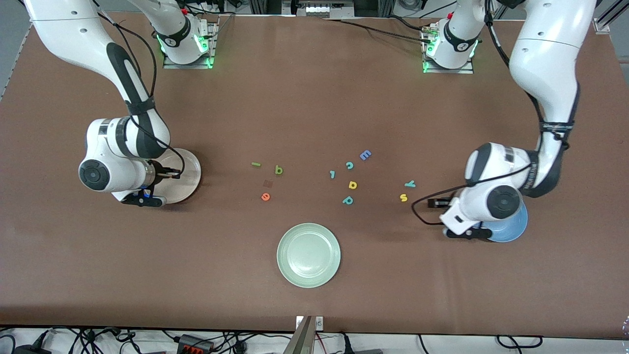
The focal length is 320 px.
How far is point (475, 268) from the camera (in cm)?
101.7
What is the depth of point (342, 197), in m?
1.10
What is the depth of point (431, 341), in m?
0.95
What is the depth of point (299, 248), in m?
1.03
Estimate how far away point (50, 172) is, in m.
1.12
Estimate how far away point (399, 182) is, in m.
1.11
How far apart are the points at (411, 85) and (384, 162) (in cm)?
34.6
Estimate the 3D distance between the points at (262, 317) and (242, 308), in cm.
6.8
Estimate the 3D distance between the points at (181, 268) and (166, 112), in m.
0.58
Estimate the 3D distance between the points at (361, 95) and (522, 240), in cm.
74.0
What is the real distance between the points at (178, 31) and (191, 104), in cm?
25.5
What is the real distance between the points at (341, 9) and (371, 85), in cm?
128.0
